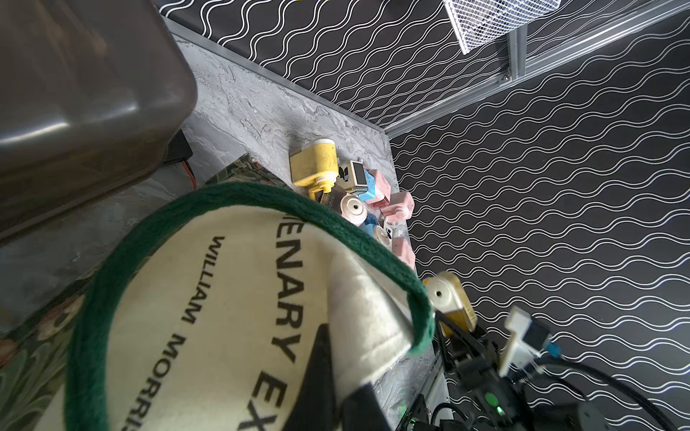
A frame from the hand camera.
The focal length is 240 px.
Input: open gripper how much for the yellow sharpener seen at x=314, y=162? Give it in centimetres.
Output: ~8.8cm
Input: How far is the yellow sharpener seen at x=314, y=162 from me, looking through this camera? Give it in centimetres.
Output: ~41.0cm
Input: How far does the camera sit from the green strap? Give it in centimetres.
Output: ~9.4cm
